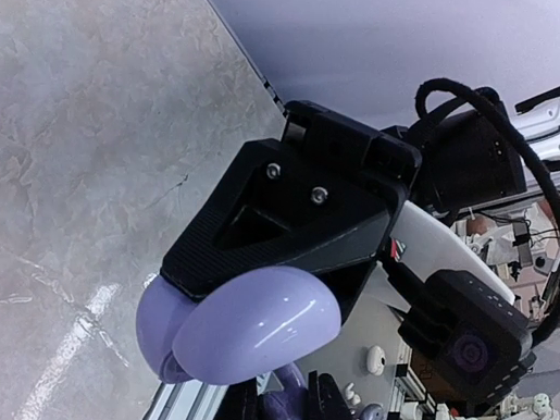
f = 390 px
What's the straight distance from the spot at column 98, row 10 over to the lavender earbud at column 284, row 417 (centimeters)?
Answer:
Approx. 41.4 cm.
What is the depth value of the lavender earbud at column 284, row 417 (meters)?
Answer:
Approx. 0.076 m.
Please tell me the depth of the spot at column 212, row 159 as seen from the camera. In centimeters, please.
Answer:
Approx. 44.1 cm.
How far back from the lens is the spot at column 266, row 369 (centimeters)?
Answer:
Approx. 8.1 cm.
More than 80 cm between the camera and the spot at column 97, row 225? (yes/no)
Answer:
No.
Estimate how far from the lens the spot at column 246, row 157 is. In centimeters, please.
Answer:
Approx. 14.5 cm.
